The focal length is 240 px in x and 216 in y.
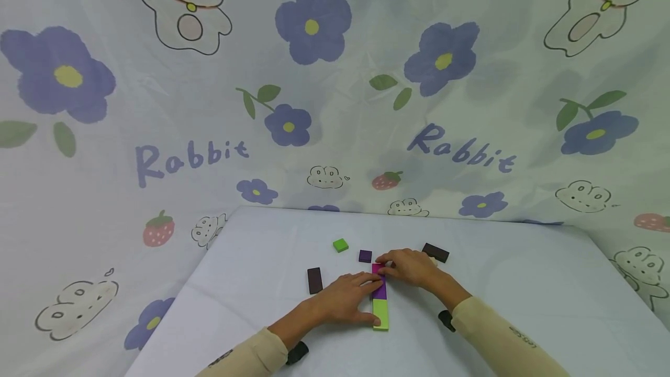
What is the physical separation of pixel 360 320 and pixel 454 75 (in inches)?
20.26

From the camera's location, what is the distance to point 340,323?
43.8 centimetres

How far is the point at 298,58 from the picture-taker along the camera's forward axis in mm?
421

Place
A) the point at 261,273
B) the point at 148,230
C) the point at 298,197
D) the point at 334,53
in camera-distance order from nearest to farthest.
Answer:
1. the point at 334,53
2. the point at 148,230
3. the point at 261,273
4. the point at 298,197

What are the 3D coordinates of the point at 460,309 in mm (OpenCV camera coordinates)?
(184, 217, 393)

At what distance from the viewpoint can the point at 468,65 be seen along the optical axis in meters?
0.407

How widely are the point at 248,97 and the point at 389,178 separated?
1.218 ft

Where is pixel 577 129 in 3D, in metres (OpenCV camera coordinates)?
(0.454, -0.128, 0.479)

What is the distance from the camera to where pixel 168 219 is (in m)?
0.504

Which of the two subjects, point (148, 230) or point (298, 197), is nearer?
point (148, 230)

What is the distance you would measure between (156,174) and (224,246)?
0.279 metres

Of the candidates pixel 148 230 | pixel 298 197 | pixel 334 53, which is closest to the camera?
pixel 334 53

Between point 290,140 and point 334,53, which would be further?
point 290,140

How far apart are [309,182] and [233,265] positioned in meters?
0.293

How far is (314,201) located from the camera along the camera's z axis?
0.714 m

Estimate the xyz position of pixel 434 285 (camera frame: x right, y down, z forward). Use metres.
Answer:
(0.159, 0.196, 0.440)

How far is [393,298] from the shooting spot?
1.719 ft

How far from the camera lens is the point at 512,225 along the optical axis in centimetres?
71.0

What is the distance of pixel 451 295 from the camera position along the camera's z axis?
41.6 cm

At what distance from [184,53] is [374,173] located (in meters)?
0.439

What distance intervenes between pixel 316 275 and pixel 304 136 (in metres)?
0.351

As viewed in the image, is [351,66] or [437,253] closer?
[351,66]

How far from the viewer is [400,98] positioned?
449 millimetres
